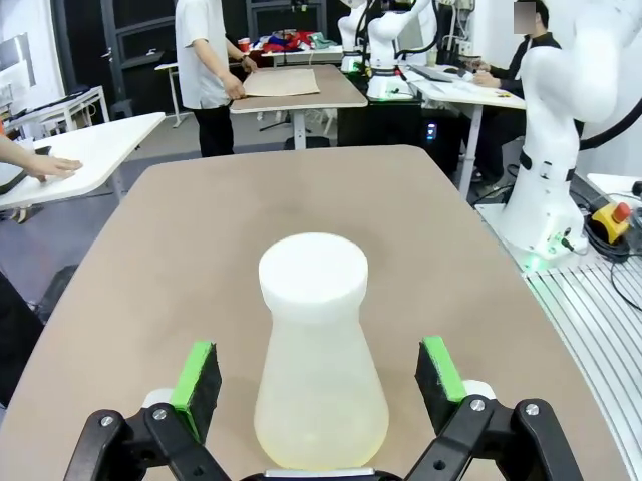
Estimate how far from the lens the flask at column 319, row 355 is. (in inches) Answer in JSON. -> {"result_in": 6.4}
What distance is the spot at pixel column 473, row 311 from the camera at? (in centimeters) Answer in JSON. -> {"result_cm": 36.3}
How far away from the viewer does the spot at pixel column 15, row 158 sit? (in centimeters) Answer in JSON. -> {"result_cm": 64.5}
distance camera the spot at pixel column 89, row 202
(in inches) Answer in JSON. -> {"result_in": 100.2}
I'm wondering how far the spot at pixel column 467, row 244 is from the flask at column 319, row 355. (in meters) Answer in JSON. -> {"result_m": 0.359}
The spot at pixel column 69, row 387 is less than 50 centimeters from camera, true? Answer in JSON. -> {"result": true}
